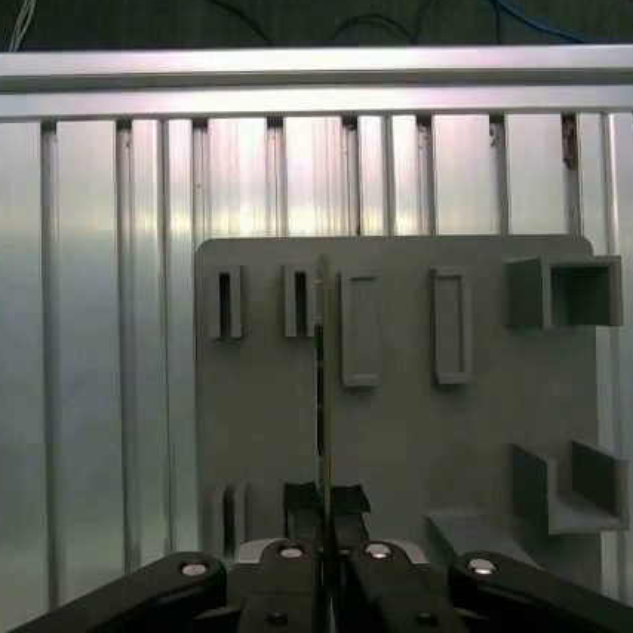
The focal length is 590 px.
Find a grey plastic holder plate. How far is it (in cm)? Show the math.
Position in the image: (441, 387)
Endpoints: (197, 414), (595, 410)
Apparent size = sqrt((595 - 197)**2 + (414 - 410)**2) = 398 px
Real size ~ 20.6 cm
Depth = focal length * real size / apparent size = 590 * 20.6 / 398 = 30.5 cm
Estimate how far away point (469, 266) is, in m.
0.303
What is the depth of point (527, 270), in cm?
28.0
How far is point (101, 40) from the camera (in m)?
1.139
